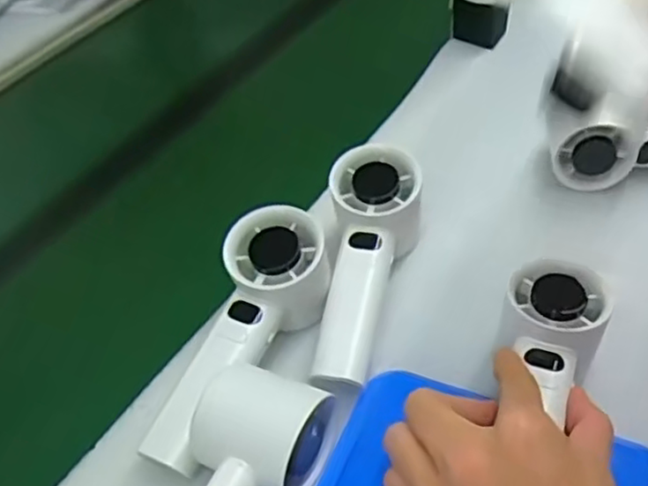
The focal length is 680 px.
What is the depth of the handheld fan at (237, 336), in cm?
38.9
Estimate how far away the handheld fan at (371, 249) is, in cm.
42.3
